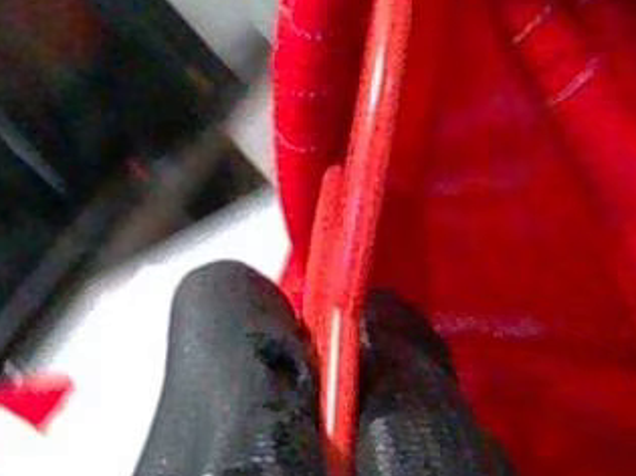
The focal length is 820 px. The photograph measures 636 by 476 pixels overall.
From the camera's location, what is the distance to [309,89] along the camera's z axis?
9.9 centimetres

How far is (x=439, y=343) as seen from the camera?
0.084 m

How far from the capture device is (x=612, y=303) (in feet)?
0.405

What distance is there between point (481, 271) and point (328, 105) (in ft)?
0.125

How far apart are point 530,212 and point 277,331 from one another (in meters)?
0.059

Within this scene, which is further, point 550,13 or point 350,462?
point 550,13

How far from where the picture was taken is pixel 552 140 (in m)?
0.120

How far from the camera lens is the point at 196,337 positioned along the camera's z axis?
0.235ft

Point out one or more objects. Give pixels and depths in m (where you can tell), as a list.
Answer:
- red garment [616,269]: 0.123 m
- red hanger [370,170]

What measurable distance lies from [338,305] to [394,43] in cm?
2.7

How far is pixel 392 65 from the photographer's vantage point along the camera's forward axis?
0.267 feet

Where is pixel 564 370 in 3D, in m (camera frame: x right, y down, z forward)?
(0.035, 0.019, 0.123)

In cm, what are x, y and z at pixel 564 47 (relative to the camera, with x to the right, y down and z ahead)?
(3.4, -2.7, 11.8)

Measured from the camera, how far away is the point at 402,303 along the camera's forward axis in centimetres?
9.0

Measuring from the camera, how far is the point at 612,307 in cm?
12.3
